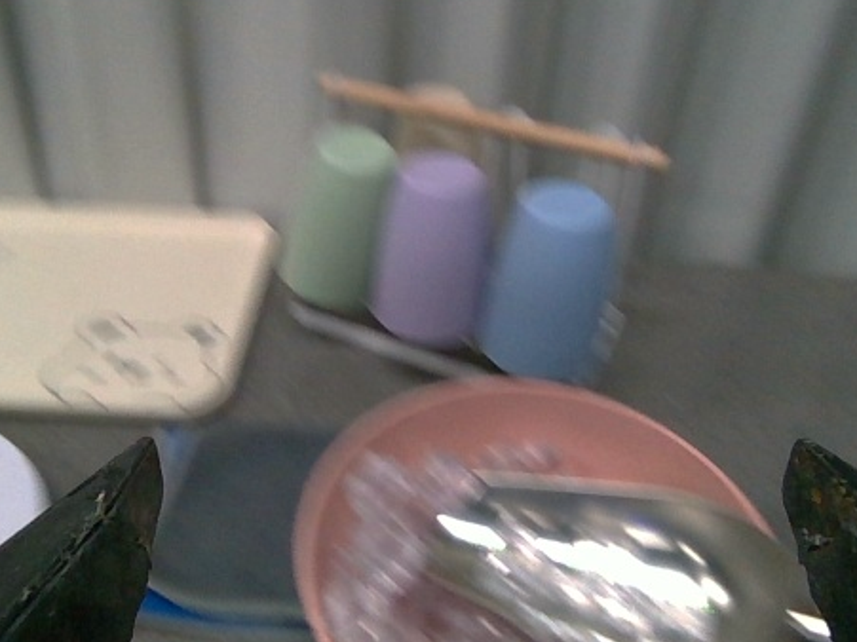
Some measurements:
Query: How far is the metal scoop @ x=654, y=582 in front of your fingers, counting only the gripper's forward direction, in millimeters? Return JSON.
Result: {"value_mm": 131}
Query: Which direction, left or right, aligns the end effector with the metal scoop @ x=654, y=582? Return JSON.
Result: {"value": "right"}
